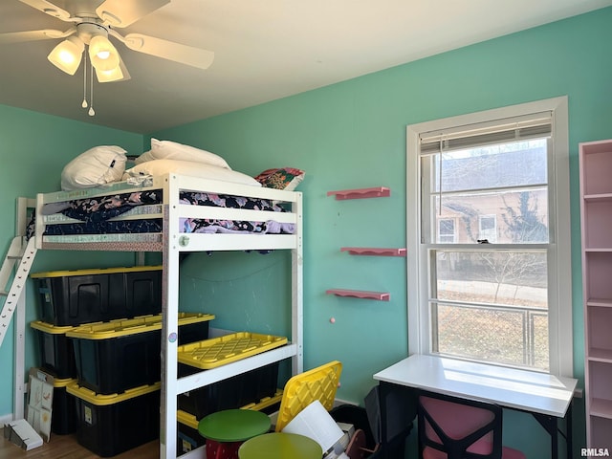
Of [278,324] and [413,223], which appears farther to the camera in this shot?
[278,324]

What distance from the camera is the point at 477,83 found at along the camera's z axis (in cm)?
226

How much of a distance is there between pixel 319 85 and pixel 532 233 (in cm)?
161

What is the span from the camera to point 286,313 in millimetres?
2980

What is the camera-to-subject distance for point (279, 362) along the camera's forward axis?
296cm

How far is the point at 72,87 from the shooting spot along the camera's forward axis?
2.83m

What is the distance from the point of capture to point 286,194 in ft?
8.98

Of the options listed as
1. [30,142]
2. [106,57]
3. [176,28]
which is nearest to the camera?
[106,57]

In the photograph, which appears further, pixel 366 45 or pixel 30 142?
pixel 30 142

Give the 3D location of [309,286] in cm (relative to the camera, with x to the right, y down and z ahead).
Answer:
(2, 39, 287)

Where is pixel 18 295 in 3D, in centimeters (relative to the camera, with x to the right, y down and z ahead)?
(-198, 45, 290)

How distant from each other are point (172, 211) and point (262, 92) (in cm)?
133

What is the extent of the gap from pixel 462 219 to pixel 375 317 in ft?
2.55

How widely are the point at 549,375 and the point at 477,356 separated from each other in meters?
0.36

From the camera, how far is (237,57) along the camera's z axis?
240cm

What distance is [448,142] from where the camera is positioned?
2383 mm

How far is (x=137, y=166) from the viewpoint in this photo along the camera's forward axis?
228cm

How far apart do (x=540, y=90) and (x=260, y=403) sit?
237 centimetres

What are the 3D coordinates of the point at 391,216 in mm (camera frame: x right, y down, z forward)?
(514, -78, 2525)

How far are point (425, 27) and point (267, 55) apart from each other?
0.86m

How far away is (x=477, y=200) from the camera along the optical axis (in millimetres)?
2312

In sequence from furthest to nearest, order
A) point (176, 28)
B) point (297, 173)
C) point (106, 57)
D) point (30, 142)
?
point (30, 142) > point (297, 173) > point (176, 28) > point (106, 57)

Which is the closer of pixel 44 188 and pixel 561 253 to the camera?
pixel 561 253
